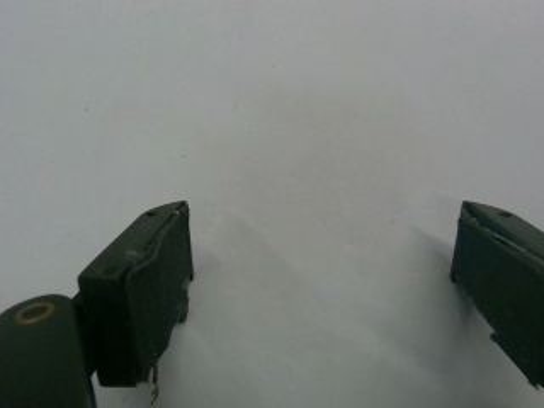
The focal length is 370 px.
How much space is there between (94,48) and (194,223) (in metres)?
0.09

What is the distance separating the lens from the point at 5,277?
0.360 feet

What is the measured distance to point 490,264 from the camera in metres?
0.07

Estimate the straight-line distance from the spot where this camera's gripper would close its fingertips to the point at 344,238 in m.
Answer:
0.008

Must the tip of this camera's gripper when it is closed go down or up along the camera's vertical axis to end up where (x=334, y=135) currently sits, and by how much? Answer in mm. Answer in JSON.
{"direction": "up", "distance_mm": 30}

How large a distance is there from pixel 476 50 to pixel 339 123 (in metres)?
0.07

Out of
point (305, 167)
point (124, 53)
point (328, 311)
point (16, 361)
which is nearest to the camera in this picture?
point (16, 361)

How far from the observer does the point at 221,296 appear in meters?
0.10

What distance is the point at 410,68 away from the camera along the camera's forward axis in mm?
142

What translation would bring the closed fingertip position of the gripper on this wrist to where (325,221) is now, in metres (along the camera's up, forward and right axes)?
(0.001, 0.001, 0.002)

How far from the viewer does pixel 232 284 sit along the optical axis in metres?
0.11

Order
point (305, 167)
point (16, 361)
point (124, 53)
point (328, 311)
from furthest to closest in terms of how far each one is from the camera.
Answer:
1. point (124, 53)
2. point (305, 167)
3. point (328, 311)
4. point (16, 361)

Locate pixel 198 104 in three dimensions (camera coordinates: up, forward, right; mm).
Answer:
(37, 138, -27)

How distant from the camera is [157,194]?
4.74 inches

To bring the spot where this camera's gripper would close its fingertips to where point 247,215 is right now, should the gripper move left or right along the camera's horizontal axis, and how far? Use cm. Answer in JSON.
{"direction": "left", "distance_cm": 2.2}

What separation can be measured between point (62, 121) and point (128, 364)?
105 mm

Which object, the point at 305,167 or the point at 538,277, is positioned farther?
the point at 305,167

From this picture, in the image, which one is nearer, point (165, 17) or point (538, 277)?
point (538, 277)

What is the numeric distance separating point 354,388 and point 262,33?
137mm

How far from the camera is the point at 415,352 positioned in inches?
3.72

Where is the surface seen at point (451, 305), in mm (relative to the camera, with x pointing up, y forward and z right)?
(-28, 100, 50)

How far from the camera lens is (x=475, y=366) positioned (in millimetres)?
92

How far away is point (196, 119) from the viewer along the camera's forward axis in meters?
0.13

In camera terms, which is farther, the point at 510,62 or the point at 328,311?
the point at 510,62

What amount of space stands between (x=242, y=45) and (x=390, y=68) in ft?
0.20

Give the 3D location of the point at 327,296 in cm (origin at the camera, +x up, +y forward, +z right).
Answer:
(-2.6, 10.3, 1.6)

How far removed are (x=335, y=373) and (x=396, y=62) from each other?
0.384ft
